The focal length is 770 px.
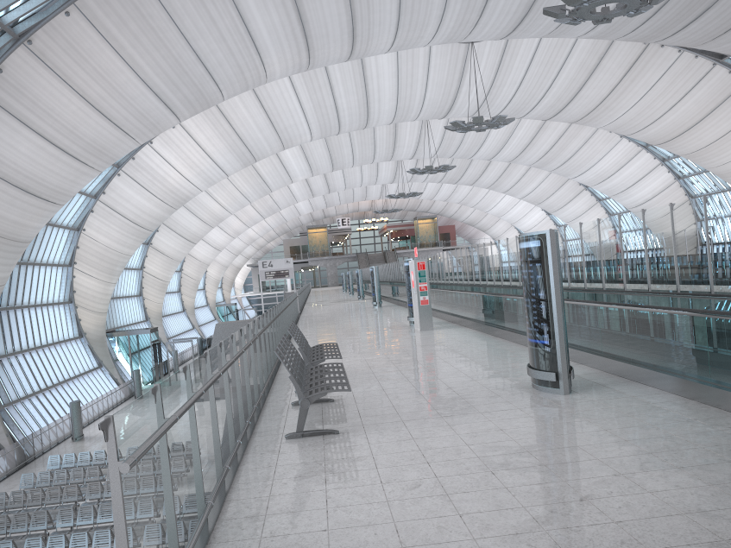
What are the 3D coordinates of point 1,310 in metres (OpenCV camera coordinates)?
(-17.35, 1.73, 36.80)

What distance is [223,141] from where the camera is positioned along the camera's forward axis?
4648 cm

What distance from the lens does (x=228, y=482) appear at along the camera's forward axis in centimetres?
609

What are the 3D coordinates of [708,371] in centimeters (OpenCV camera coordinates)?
(341, 97, 753)

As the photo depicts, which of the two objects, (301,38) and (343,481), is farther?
(301,38)

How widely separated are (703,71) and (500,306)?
3688cm

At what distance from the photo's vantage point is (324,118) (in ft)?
158

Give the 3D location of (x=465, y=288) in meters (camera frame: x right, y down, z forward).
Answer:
(3.41, 0.50, 26.01)

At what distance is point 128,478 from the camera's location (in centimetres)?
348

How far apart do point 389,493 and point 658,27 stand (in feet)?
111

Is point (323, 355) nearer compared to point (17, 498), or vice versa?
point (323, 355)

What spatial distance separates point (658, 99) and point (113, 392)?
3835 cm

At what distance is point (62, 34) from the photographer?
84.3ft

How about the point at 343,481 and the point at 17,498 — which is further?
the point at 17,498

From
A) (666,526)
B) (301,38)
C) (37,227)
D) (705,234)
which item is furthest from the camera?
(37,227)

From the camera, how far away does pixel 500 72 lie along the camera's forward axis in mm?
46516

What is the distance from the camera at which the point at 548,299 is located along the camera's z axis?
871 centimetres

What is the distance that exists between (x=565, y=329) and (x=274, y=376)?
5.55 m

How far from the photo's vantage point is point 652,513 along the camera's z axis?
452cm

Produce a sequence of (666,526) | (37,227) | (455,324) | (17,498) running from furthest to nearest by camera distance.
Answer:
(37,227) → (17,498) → (455,324) → (666,526)

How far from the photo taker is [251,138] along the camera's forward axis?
156 ft

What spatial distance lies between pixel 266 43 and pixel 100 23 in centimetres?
651

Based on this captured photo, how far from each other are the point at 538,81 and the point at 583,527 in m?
46.1
